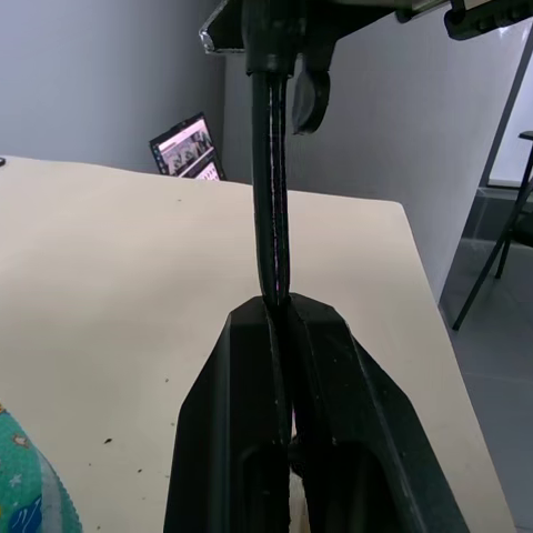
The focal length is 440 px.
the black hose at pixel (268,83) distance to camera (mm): 96
